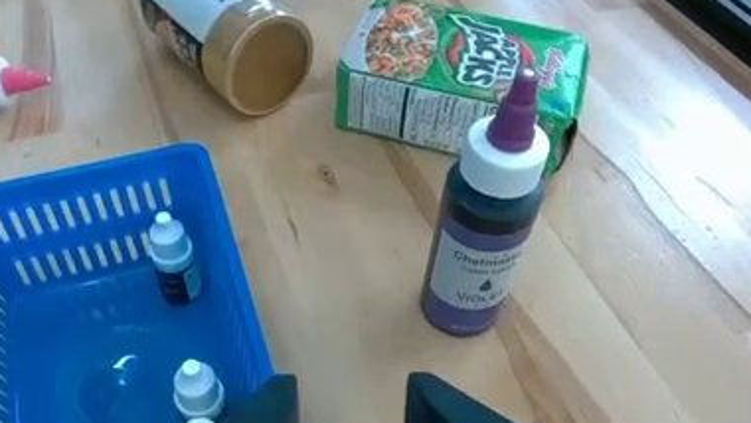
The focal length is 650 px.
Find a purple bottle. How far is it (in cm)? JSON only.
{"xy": [491, 202], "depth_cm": 21.9}
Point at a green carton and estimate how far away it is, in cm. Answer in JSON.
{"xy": [433, 58], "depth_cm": 33.2}
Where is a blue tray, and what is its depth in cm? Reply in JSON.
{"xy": [52, 340], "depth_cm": 27.9}
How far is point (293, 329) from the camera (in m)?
0.284
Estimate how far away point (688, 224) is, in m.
0.316
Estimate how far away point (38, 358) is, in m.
0.275
